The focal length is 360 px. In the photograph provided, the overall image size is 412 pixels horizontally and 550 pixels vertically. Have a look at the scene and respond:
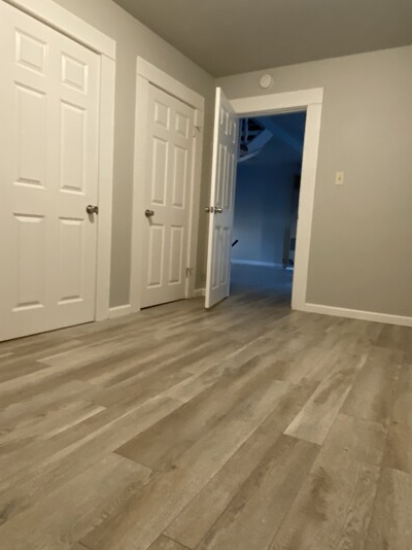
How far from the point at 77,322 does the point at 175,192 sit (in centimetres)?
150

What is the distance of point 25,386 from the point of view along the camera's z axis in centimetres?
161

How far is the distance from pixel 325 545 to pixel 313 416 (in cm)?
61

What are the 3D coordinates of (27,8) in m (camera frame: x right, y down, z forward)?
(-1.01, -1.52, 2.09)

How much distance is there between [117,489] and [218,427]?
0.43 meters

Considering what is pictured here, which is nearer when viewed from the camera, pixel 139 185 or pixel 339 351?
pixel 339 351

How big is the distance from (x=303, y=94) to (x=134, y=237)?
204 cm

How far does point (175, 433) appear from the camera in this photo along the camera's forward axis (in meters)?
1.29

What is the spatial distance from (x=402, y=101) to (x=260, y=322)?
2173 mm

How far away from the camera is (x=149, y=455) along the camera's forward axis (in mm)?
1159

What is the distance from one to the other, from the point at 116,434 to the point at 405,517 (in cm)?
89

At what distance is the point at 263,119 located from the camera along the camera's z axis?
550cm

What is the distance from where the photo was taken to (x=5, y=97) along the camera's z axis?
2.06 m

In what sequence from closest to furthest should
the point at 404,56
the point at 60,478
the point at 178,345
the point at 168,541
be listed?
the point at 168,541, the point at 60,478, the point at 178,345, the point at 404,56

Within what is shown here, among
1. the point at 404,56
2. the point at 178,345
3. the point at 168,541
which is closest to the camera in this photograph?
the point at 168,541

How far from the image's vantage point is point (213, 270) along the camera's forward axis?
11.4 ft

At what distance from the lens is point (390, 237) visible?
304cm

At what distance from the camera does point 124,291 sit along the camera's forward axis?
2.99 m

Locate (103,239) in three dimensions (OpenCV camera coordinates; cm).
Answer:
(-76, -27, 274)

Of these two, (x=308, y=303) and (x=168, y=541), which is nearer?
(x=168, y=541)

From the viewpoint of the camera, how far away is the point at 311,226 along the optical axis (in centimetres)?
338

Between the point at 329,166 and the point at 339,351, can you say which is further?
the point at 329,166

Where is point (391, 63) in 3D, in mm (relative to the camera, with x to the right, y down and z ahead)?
(1552, -1764, 2933)
